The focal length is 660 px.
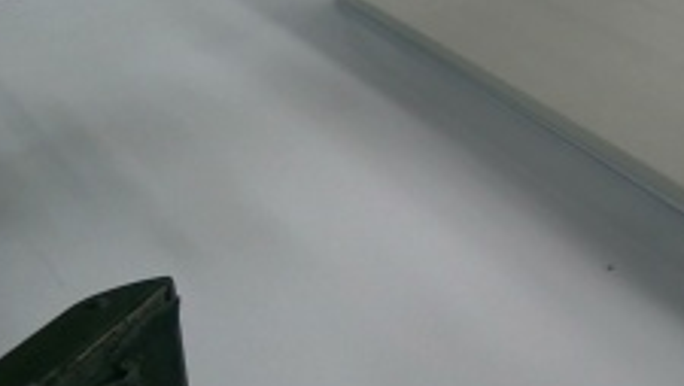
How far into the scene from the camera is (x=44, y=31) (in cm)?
46.6

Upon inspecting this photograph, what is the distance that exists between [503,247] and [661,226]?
0.221 ft

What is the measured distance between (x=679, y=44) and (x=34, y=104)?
0.351 m

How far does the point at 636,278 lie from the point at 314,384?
0.433 feet

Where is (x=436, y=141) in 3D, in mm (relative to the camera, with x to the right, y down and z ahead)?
(47, -25, 326)

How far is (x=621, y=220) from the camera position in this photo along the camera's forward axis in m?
0.268

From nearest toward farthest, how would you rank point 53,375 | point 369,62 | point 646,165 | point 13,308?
point 53,375
point 646,165
point 13,308
point 369,62

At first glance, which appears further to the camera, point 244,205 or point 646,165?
point 244,205

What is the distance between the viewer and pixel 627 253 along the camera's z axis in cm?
25.5

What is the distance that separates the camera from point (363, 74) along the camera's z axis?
37.5 centimetres

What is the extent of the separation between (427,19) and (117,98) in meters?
0.179

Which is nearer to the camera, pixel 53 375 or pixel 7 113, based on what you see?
pixel 53 375

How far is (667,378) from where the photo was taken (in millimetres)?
214

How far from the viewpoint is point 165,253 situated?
0.307m

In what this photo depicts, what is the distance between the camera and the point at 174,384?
0.278ft

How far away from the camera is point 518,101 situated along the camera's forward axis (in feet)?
1.048

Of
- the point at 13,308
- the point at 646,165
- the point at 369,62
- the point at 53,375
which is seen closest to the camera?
the point at 53,375

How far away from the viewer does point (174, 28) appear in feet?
1.449

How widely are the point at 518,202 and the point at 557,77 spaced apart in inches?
2.88

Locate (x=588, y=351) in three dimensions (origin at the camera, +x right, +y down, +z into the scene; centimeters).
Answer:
(9.0, 5.8, 22.9)

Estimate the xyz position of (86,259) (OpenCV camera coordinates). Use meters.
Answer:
(-0.112, 0.031, 0.314)

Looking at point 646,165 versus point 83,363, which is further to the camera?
point 646,165

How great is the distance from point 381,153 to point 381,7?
0.360 feet
